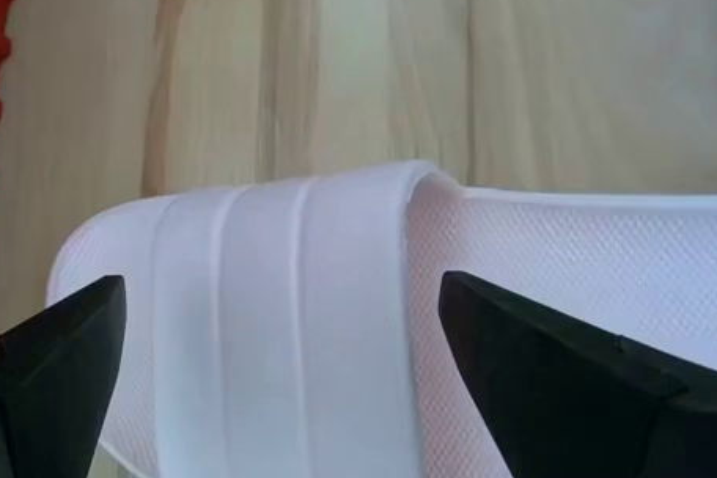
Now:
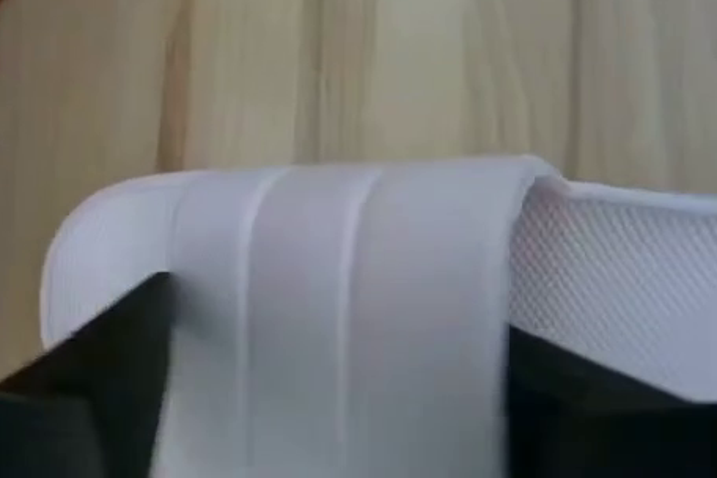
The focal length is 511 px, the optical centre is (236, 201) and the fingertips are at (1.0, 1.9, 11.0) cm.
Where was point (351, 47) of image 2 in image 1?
[299, 94]
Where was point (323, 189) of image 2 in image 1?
[272, 202]
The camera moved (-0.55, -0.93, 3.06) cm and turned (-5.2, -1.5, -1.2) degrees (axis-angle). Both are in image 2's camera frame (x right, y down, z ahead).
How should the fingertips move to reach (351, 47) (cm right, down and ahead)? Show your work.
In image 1: (299, 94)
Lens distortion: small
With the camera's turn undone = (299, 94) rotated by (5.2, 1.5, 1.2) degrees = (317, 46)
Parallax in x = 317 − 351 = -34 px
Pixels from centre = 317 − 236 = 81 px
Depth = (focal length × move right − pixels from centre × move ahead) / parallax = (511 × (-0.55) − 81 × 3.06) / (-34) = (-281.05 − 247.86) / (-34) = -528.91 / (-34) = 15.6 cm
Right of the camera = (x − centre x) × depth / focal length = (351 − 236) × 15.6 / 511 = 3.5 cm
Down from the camera = (y − centre y) × depth / focal length = (47 − 201) × 15.6 / 511 = -4.7 cm
From the fingertips = (right, down, depth) − fingertips = (3.5, -4.7, 15.6) − (1.0, 1.9, 11.0) = (2.5, -6.6, 4.6) cm
Between the fingers? no
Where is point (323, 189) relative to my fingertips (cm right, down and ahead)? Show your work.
In image 1: (272, 202)
Lens distortion: small
With the camera's turn undone = (272, 202) rotated by (5.2, 1.5, 1.2) degrees = (286, 156)
Parallax in x = 286 − 323 = -37 px
Pixels from centre = 286 − 236 = 50 px
Depth = (focal length × move right − pixels from centre × move ahead) / parallax = (511 × (-0.55) − 50 × 3.06) / (-37) = (-281.05 − 153) / (-37) = -434.05 / (-37) = 11.7 cm
Right of the camera = (x − centre x) × depth / focal length = (323 − 236) × 11.7 / 511 = 2.0 cm
Down from the camera = (y − centre y) × depth / focal length = (189 − 201) × 11.7 / 511 = -0.3 cm
From the fingertips = (right, down, depth) − fingertips = (2.0, -0.3, 11.7) − (1.0, 1.9, 11.0) = (1.0, -2.2, 0.7) cm
Between the fingers? maybe
